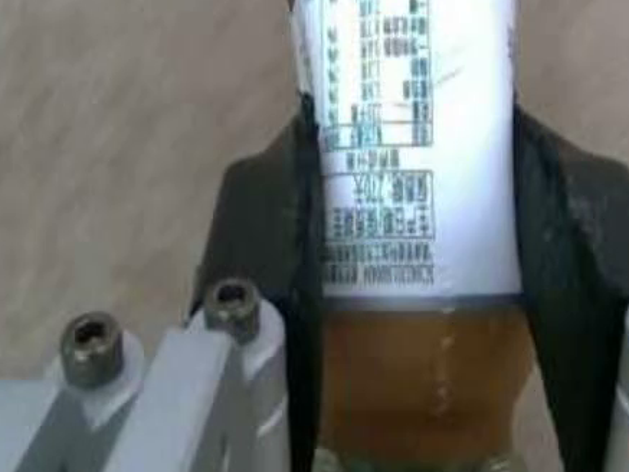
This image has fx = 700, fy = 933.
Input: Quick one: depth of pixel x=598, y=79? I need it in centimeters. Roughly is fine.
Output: The depth is 17 centimeters.
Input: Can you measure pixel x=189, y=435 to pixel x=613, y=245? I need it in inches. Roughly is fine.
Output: That's roughly 2 inches.
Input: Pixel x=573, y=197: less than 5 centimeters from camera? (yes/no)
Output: No
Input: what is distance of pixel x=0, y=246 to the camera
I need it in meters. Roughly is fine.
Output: I'd estimate 0.17 meters.
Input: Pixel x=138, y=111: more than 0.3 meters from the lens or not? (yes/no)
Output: No
